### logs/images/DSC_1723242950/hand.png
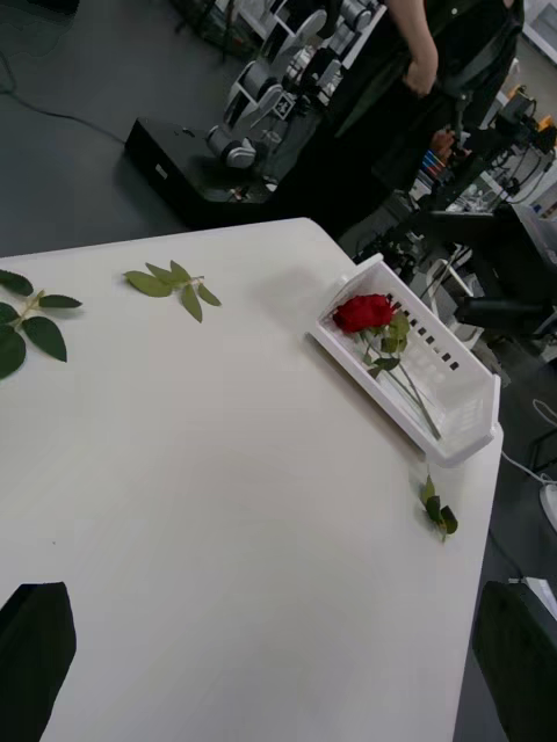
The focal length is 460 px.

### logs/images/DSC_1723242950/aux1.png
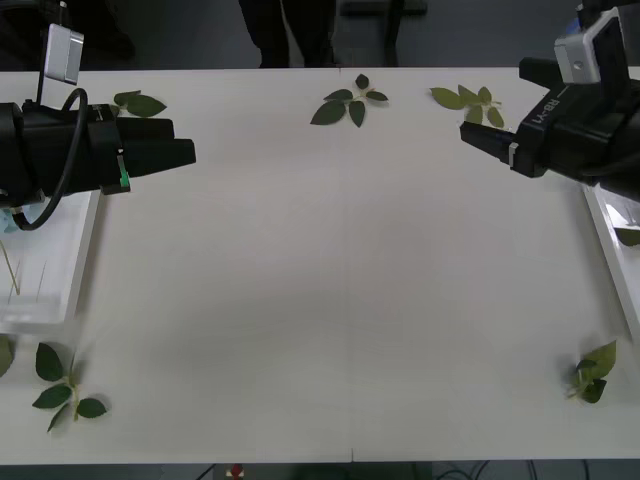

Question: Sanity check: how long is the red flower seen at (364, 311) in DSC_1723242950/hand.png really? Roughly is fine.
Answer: 0.12 m

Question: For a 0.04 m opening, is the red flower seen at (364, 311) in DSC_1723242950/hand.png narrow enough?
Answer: No

